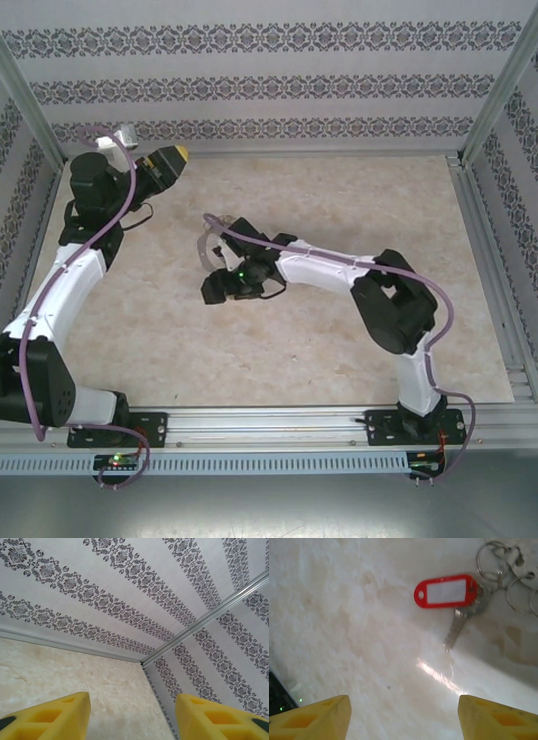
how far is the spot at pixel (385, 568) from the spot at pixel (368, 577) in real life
22 mm.
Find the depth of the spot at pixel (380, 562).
150 mm.
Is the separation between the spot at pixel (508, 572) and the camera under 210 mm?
Yes.
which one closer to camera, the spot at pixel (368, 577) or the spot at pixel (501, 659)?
The spot at pixel (501, 659).
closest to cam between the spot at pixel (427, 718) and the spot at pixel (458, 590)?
The spot at pixel (458, 590).
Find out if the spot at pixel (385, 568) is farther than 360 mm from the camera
No.
